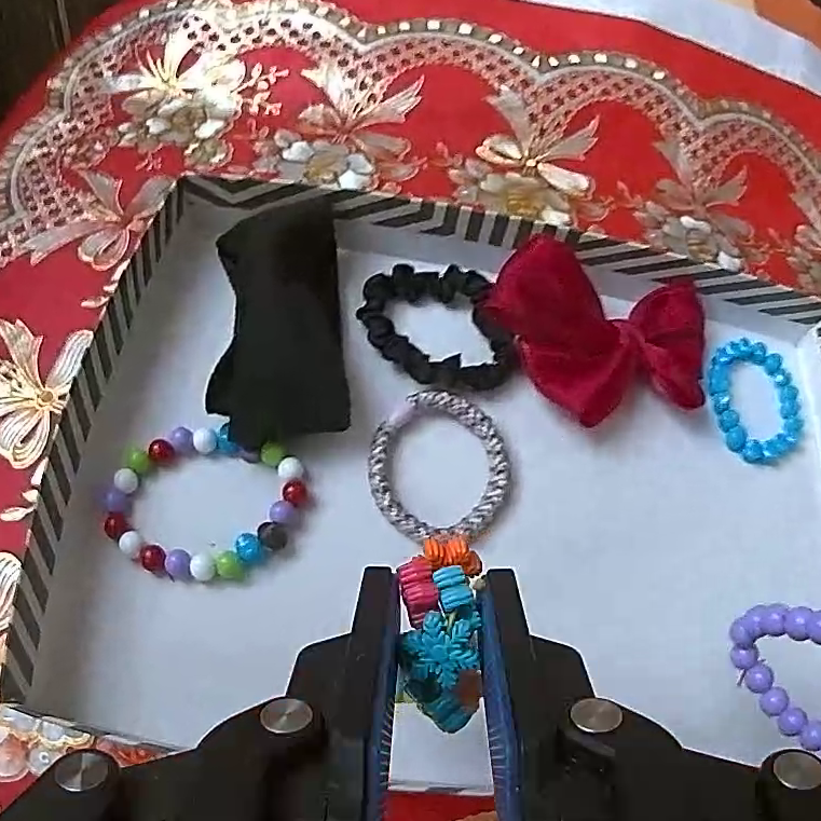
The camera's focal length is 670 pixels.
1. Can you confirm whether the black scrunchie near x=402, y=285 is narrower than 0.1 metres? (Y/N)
Y
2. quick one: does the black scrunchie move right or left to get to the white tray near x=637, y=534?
Right
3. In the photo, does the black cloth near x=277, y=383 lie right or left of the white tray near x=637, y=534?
Left
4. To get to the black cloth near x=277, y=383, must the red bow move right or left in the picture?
Left
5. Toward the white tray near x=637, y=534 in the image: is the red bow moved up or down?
Down
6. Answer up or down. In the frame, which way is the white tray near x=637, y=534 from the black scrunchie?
Down
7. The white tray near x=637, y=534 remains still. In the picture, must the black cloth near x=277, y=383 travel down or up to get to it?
Down
